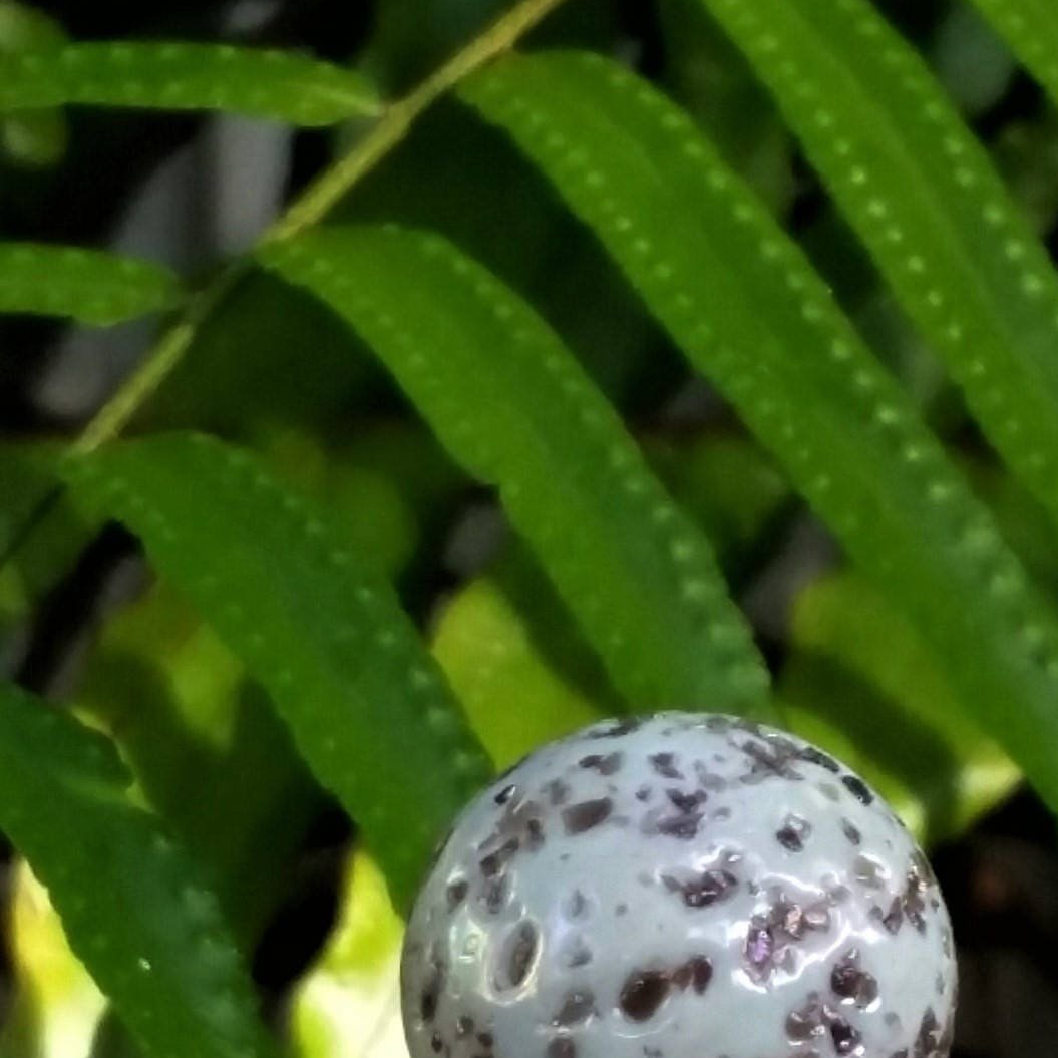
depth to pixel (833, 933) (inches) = 4
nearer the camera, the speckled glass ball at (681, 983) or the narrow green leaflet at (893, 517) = speckled glass ball
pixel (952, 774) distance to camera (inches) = 7
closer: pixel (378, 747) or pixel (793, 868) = pixel (793, 868)
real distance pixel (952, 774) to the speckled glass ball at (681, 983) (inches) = 3
